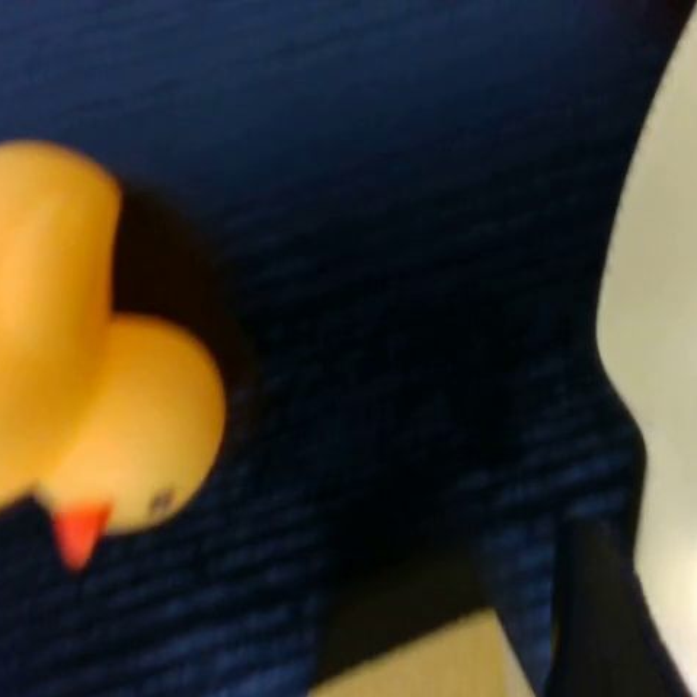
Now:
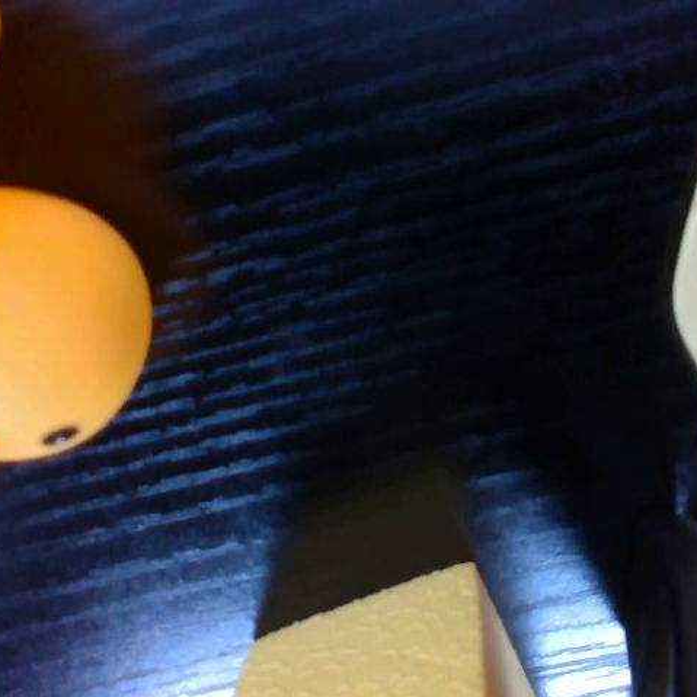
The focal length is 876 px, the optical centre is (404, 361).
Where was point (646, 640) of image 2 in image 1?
on the gripper
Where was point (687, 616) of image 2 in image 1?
on the gripper
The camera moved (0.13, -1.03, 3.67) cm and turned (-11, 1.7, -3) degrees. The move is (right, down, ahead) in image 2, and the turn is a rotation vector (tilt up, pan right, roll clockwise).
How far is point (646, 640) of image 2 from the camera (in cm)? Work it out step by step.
Same point in image 1: it moves with the camera, so can't triangulate
Depth by eye ≈ 10.5 cm
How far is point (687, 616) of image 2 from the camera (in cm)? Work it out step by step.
Same point in image 1: it moves with the camera, so can't triangulate
Depth by eye ≈ 8.6 cm
